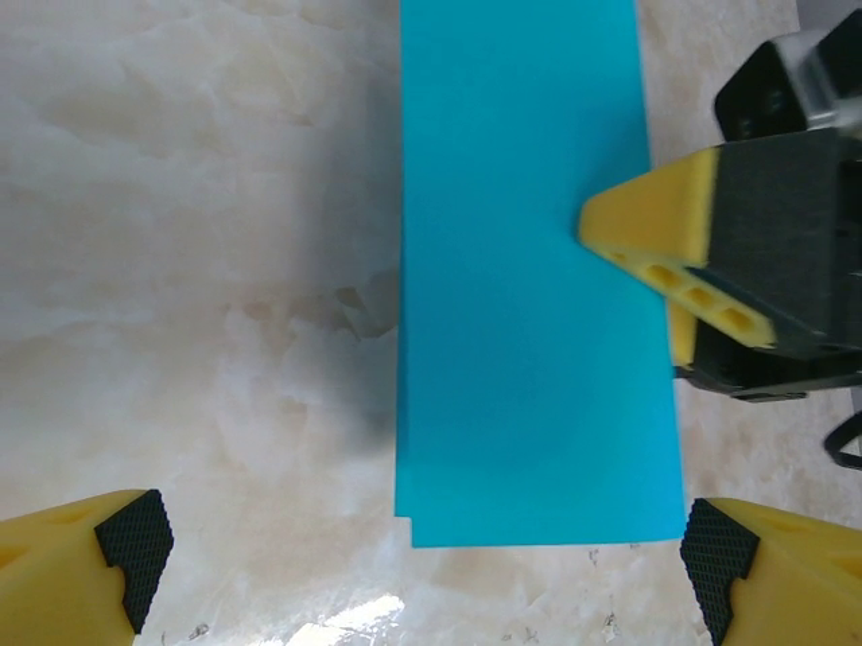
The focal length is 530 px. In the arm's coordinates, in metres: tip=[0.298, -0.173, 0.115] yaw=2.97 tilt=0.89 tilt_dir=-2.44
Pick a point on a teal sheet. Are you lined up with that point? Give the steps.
Teal sheet: at (536, 423)
Going straight down, the gripper lands at: (231, 475)
Gap right in the image ≈ 0.065 m
Gap up in the image ≈ 0.017 m
Image right, in the arm's axes = (cos(yaw), sin(yaw)) = (cos(2.97), sin(2.97)) = (-0.985, 0.171)
Image up, in the arm's axes = (-sin(yaw), cos(yaw)) = (-0.171, -0.985)
Move = gap right × image right + gap up × image up = 0.065 × (-0.985, 0.171) + 0.017 × (-0.171, -0.985) = (-0.067, -0.006) m
Target = tip + move = (0.298, -0.173) + (-0.067, -0.006) = (0.231, -0.179) m
Distance to move = √((-0.067)² + (-0.006)²) = 0.067 m
Lined up (within 0.02 m)? 0.067 ≥ 0.02, so no
